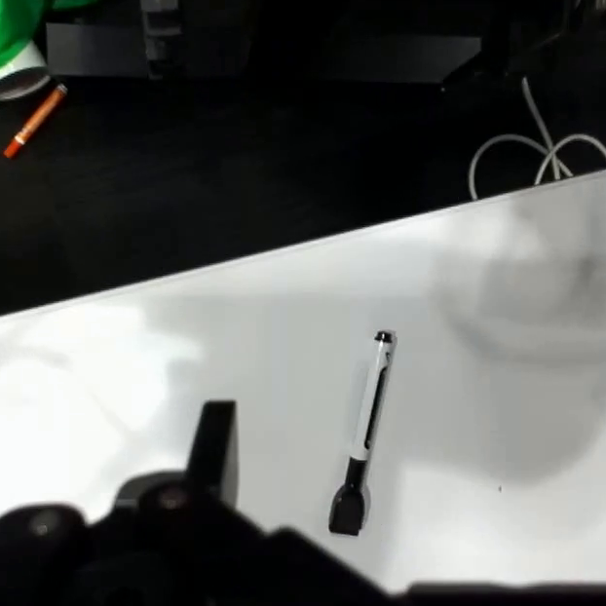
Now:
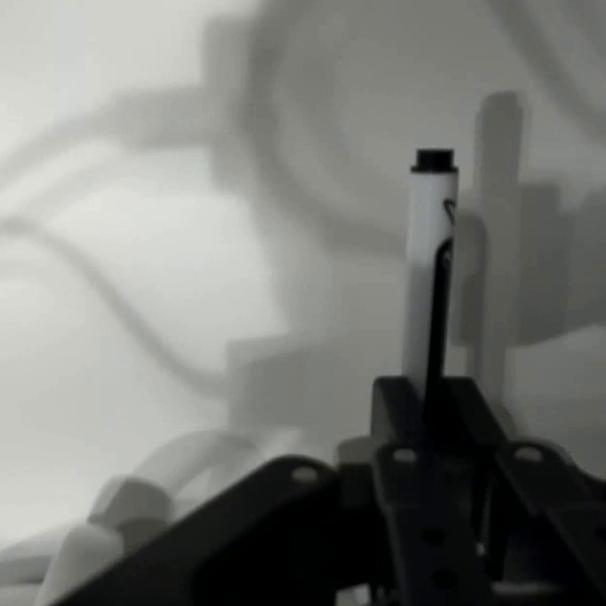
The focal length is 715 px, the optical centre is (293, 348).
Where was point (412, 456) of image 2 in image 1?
on the gripper
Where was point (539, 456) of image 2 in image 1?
on the gripper
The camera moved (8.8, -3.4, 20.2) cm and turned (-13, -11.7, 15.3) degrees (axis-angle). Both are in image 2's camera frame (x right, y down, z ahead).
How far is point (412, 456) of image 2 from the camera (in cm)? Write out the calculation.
Match in image 1: it moves with the camera, so can't triangulate
Depth ≈ 12.8 cm
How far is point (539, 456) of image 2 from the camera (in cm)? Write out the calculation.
Match in image 1: it moves with the camera, so can't triangulate
Depth ≈ 12.7 cm
